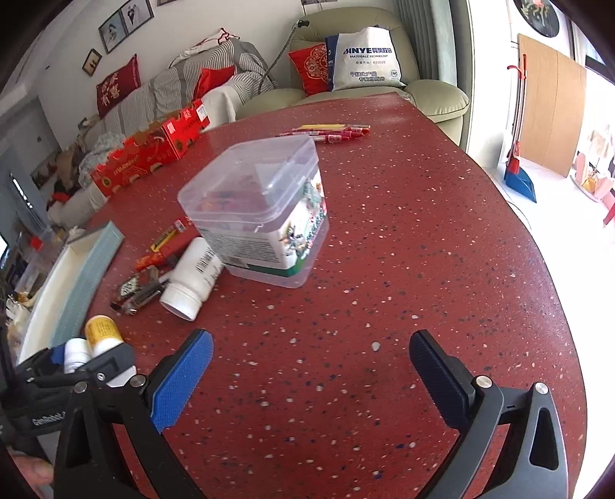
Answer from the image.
Q1. I want the depth gap: how far behind point (496, 278) is point (313, 86), in centimeters? Answer in JSON.
A1. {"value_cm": 84.4}

Q2. Any idea how far point (412, 144) is from point (496, 278), in centimeters? Answer in JSON.
A2. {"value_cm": 20.6}

Q3. Can you tell how far point (296, 320) is from the camera, in centimeters? Answer in JSON.
A3. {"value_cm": 14.6}

Q4. Depth check: which is nearer the camera, point (142, 100) or point (412, 144)? Answer in JSON.
A4. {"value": "point (412, 144)"}

Q5. For the log: distance between point (296, 320) and point (298, 323), in centimeters? Answer in JSON.
A5. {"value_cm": 0.2}

Q6. What's the z-distance of point (298, 323) from the camera, in centimeters? Answer in JSON.
A6. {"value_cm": 14.4}

